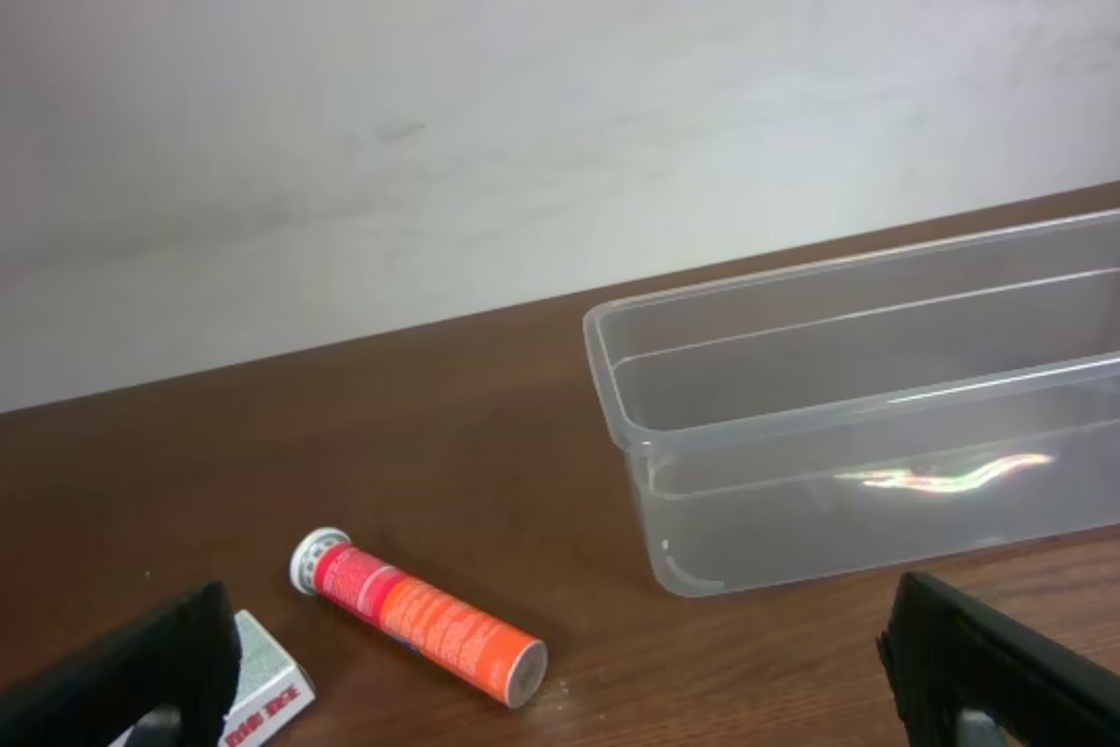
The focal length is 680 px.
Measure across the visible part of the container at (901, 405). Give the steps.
Real size ≈ 14.8 cm
Edges: (902, 250), (955, 550)
Size in pixels = √((955 - 902)² + (550 - 250)²) = 305 px
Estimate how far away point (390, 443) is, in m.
0.457
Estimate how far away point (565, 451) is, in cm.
41.7
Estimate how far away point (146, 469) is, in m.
0.479
